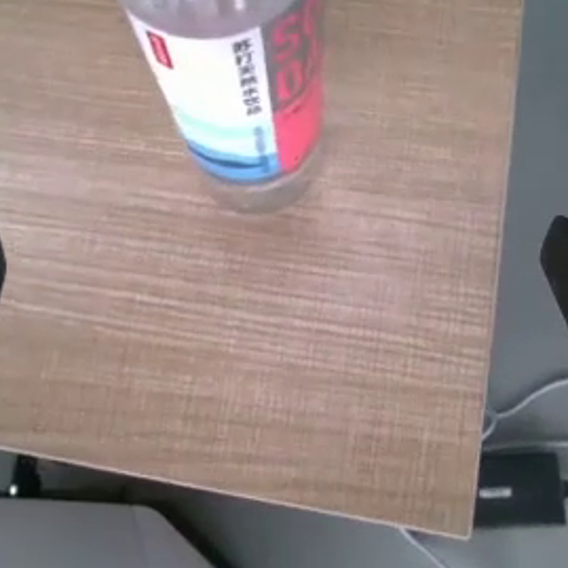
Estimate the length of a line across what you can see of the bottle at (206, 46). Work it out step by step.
True span ~ 5.3 cm
Edge pixels: (140, 46), (319, 46)
Apparent span = 319 - 140 = 179 px
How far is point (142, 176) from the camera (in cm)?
33.4
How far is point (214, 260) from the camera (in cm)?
32.0
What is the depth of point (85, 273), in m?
0.326
